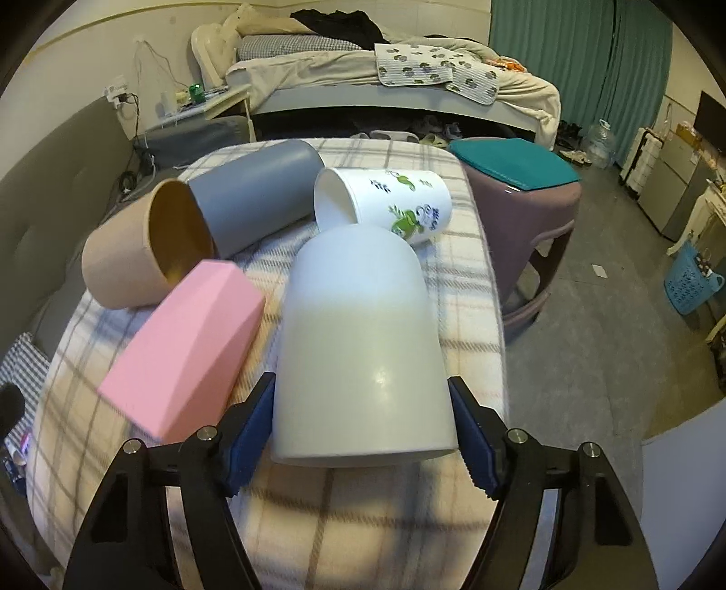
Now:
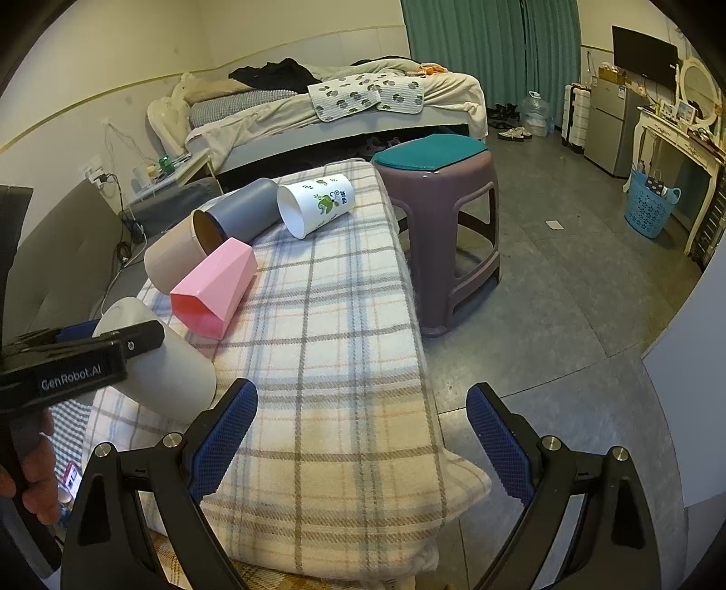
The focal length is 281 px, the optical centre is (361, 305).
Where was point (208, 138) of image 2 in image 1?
[251, 74]
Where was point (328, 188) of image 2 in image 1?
[415, 198]
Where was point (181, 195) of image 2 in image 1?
[204, 131]
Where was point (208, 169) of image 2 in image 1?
[244, 107]
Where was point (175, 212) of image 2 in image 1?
[191, 148]
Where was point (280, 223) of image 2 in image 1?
[310, 222]
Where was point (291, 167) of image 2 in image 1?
[336, 125]
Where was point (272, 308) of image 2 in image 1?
hidden
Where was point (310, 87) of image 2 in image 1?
[377, 46]
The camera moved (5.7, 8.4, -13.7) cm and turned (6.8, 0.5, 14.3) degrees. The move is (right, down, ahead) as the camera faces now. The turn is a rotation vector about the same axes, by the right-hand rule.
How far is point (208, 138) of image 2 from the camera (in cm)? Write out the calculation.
In image 1: (251, 74)
Lens distortion: too large to triangulate
Estimated depth ~ 136.4 cm
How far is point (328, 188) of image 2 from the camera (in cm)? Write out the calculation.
In image 1: (415, 198)
Lens distortion: too large to triangulate
Estimated depth ~ 31.1 cm
